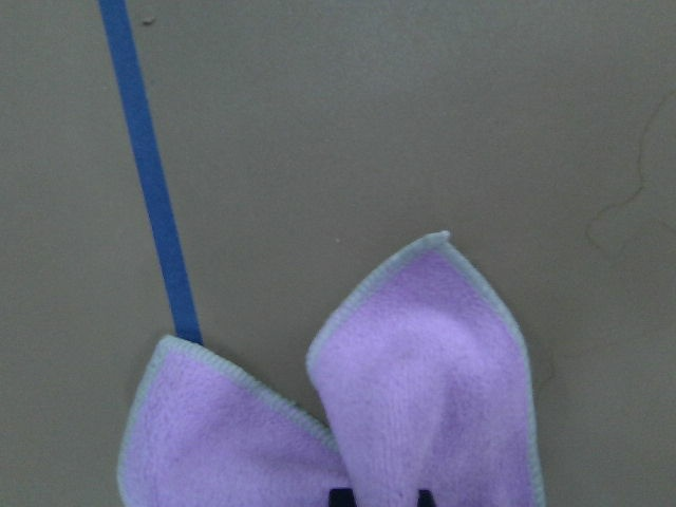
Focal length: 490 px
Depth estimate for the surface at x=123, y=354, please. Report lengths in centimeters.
20.1 cm.
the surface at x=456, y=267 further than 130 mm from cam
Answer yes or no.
Yes.
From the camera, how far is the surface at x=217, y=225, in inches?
7.4 in.
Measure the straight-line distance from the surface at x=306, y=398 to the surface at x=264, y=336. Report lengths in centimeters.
3.0 cm.
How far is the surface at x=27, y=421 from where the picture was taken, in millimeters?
210 mm.
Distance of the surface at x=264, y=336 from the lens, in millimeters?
194 mm.
